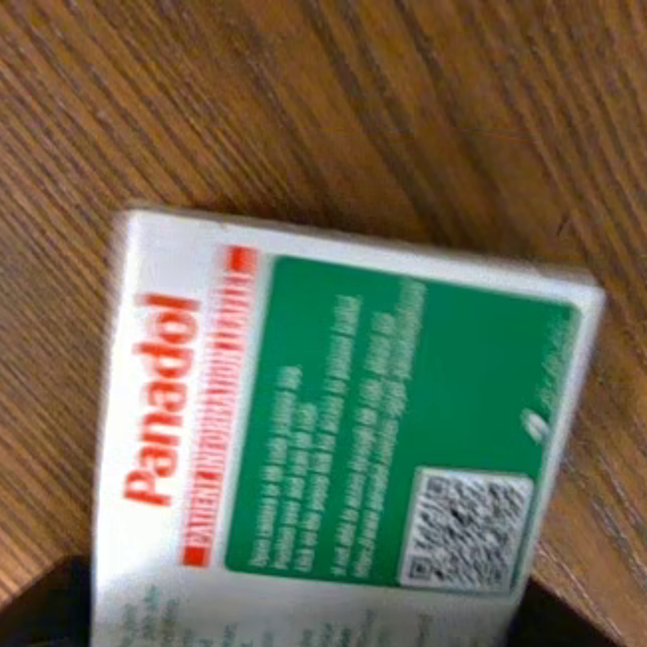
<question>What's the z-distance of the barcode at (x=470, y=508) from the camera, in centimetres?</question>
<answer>7.3 centimetres.</answer>
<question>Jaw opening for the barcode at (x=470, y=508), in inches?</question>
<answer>0.5 inches.</answer>
